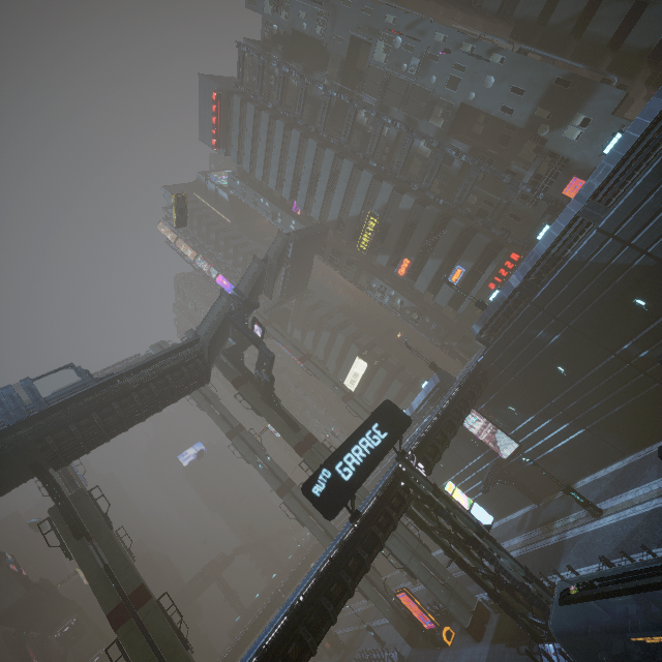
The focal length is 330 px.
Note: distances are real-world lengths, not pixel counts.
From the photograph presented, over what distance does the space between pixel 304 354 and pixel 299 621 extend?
38785mm

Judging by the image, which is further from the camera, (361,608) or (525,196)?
(361,608)

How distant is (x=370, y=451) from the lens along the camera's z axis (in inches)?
693

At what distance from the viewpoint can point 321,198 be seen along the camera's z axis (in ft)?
145

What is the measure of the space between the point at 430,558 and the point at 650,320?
22751mm

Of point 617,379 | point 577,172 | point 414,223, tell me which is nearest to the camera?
point 617,379

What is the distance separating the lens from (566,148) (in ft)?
94.3

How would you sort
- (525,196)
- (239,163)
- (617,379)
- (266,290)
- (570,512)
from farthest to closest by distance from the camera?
1. (239,163)
2. (266,290)
3. (525,196)
4. (570,512)
5. (617,379)

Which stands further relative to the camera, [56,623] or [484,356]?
[56,623]

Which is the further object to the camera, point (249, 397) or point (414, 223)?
point (414, 223)

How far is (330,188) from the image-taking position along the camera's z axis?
1693 inches

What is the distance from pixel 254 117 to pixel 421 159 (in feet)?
82.2

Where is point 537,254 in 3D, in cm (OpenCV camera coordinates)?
(1436, -529, 2303)

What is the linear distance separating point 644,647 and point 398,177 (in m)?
38.0

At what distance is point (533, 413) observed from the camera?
27.7 metres

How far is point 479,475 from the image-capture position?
33844 millimetres

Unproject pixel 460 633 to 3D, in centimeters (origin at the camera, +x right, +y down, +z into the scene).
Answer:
(1030, 2401, 2627)

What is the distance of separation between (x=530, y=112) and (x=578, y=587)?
3459 cm

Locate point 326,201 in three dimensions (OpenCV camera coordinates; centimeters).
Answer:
(-62, -1739, 4434)

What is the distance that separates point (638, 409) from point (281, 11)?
54678mm

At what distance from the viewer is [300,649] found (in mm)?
13383

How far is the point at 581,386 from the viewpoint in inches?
945

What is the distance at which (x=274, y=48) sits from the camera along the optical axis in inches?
1688
